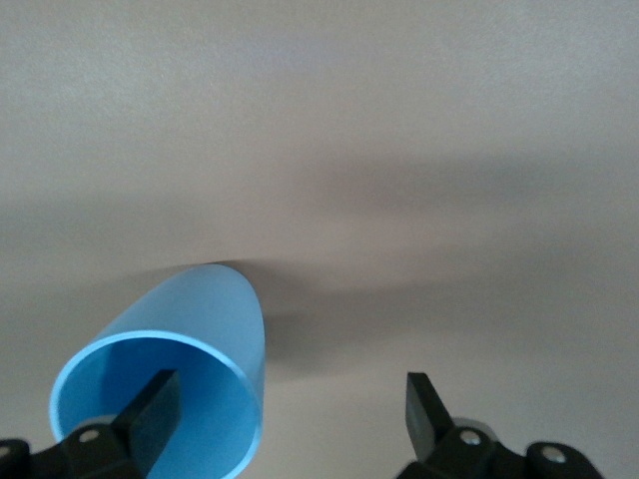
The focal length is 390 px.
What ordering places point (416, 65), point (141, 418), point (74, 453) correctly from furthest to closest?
point (416, 65) → point (141, 418) → point (74, 453)

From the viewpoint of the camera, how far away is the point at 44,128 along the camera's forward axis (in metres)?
0.21

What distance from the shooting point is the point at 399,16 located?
7.89 inches

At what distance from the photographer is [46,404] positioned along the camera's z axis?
10.45 inches

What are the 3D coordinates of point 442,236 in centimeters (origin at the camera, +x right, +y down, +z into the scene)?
(7.4, -0.3, 23.8)

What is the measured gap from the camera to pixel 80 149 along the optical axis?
0.21 m

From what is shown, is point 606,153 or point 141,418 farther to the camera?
point 606,153

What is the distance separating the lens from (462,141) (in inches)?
8.69

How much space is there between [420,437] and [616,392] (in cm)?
24.1

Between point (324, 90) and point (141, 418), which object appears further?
point (324, 90)

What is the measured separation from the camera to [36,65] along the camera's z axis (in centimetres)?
20.1

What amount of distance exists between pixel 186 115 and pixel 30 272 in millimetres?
140

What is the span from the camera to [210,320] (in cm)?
16.0

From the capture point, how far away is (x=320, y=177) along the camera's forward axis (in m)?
0.22

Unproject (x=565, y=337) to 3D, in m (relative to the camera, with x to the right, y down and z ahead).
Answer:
(0.167, 0.066, 0.263)

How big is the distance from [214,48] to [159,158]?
2.64 inches

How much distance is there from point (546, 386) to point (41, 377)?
0.35 meters

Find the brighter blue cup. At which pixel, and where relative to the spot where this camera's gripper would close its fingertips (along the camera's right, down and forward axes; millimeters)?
(191,319), offset (-42, -28, -9)
